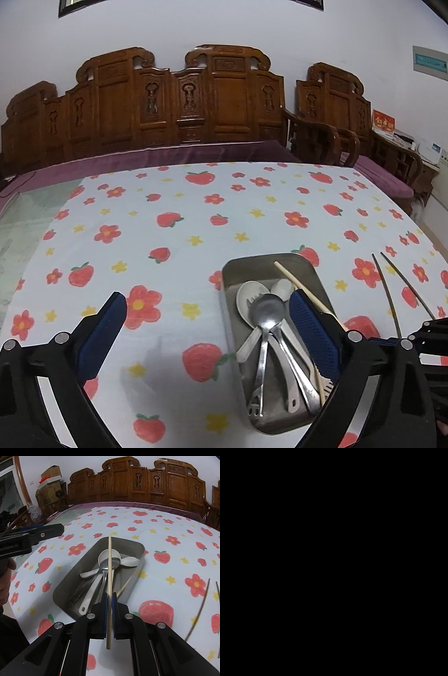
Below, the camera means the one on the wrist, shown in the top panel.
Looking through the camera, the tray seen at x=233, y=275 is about 27 centimetres away.
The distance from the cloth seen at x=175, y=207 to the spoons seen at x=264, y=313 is 30 centimetres.
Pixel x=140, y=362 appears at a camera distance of 20 centimetres.
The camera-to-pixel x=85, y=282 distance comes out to 28 centimetres.
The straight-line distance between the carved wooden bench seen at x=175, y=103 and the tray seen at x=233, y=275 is 117 centimetres.
